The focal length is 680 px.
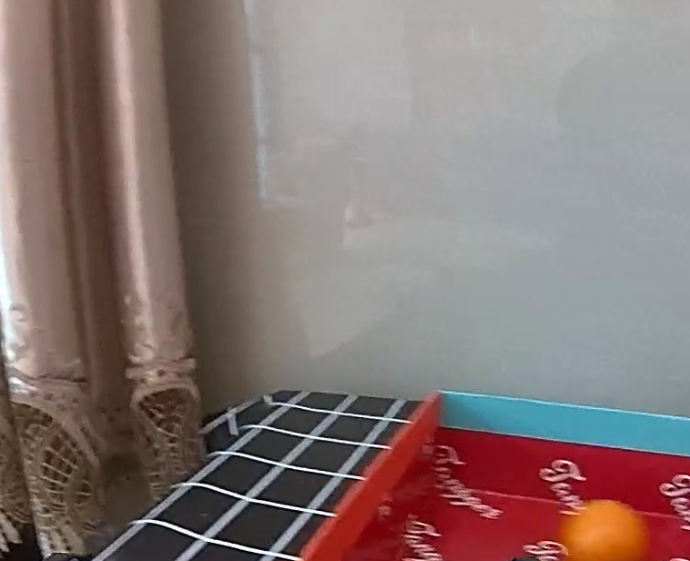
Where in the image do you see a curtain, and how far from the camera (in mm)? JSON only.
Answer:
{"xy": [77, 226], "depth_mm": 531}

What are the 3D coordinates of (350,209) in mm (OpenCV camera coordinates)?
(5, -60, 571)

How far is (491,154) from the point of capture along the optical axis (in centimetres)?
52.5

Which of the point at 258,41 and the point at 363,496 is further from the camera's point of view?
the point at 258,41

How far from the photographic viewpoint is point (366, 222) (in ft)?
1.862

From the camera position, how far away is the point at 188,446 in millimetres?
569

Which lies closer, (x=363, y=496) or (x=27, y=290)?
(x=363, y=496)

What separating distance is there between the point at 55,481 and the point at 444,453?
327 mm

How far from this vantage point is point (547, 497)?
35.3cm

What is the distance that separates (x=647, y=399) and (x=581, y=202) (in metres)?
0.165

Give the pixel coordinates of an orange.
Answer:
(605, 540)

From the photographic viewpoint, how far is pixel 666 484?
328 millimetres

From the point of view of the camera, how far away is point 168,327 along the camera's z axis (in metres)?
0.558

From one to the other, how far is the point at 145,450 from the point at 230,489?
215 mm

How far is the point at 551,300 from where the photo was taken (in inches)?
20.71

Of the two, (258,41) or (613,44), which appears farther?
(258,41)

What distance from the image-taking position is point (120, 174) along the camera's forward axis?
1.744 feet

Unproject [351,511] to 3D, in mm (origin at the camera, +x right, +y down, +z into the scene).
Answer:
(3, 88, 250)

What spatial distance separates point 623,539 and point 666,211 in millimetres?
299
